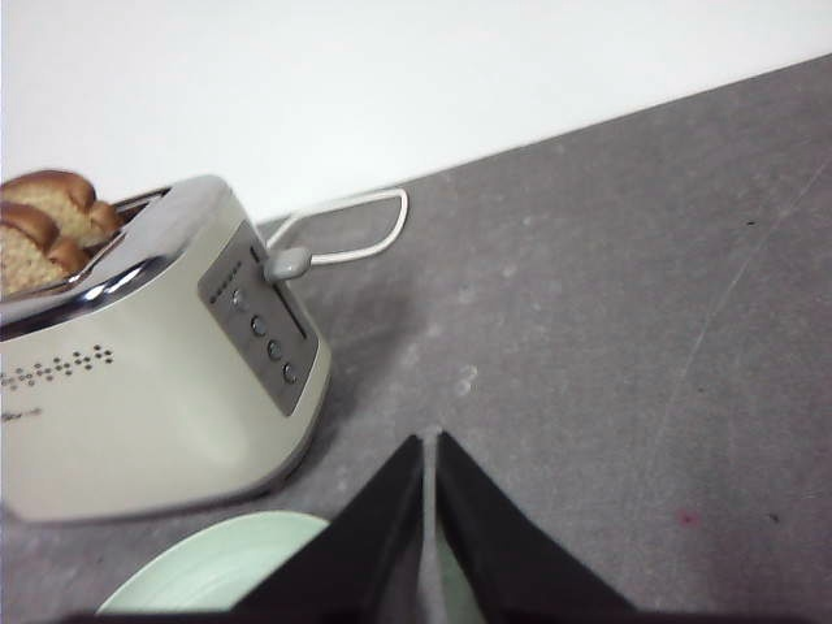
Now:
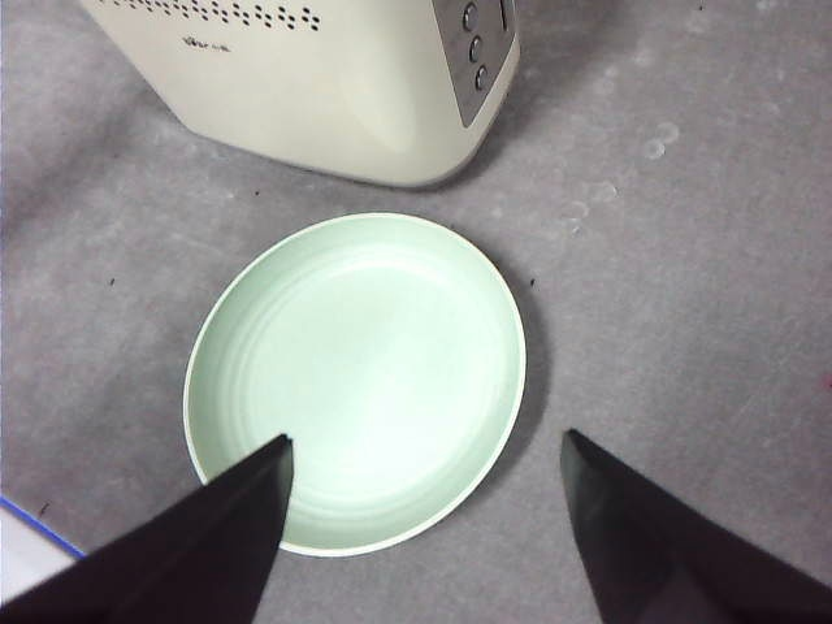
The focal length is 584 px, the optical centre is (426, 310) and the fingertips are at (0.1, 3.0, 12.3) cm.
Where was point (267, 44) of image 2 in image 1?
[73, 394]
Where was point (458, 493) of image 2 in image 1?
out of view
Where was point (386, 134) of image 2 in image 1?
[216, 449]
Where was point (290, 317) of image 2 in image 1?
out of view
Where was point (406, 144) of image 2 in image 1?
[238, 453]
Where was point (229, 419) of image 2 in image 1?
out of view
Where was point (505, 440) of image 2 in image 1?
out of view
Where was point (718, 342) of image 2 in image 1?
[573, 522]
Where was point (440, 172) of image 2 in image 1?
[275, 464]
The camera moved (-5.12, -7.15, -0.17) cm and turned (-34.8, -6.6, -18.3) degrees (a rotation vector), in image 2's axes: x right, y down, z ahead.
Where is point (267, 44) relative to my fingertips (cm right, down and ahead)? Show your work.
Same point in image 1: (73, 394)
Lens distortion: small
Without the rotation = (73, 394) rotated by (34.8, 6.6, 18.3) degrees = (163, -95)
Parallax in y = -95 - 44 = -139 px
Pixels from centre = -95 - 310 = -405 px
Depth = (focal length * move down - pixels from centre * move ahead) / parallax = (584 * (-7.15) - (-405) * (-0.17)) / (-139) = (-4175.6 - 68.85) / (-139) = -4244.45 / (-139) = 30.5 cm
Right of the camera = (x - centre x) * depth / focal length = (267 - 426) * 30.5 / 584 = -8.3 cm
Down from the camera = (y - centre y) * depth / focal length = (44 - 310) * 30.5 / 584 = -13.9 cm
Offset = (right, down, depth) - fingertips = (-8.3, -13.9, 30.5) - (0.1, 3.0, 12.3) = (-8.4, -16.9, 18.2) cm
Is that point where the fingertips would close? no
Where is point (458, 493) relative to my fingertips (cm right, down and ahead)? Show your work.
Same point in image 1: out of view, so can't triangulate
Estimated depth ≈ 28.5 cm
Right of the camera = (x - centre x) * depth / focal length = (458 - 426) * 28.5 / 584 = 1.6 cm
Down from the camera = (y - centre y) * depth / focal length = (493 - 310) * 28.5 / 584 = 8.9 cm
Offset = (right, down, depth) - fingertips = (1.6, 8.9, 28.5) - (0.1, 3.0, 12.3) = (1.5, 5.9, 16.2) cm
Is that point where the fingertips would close? no
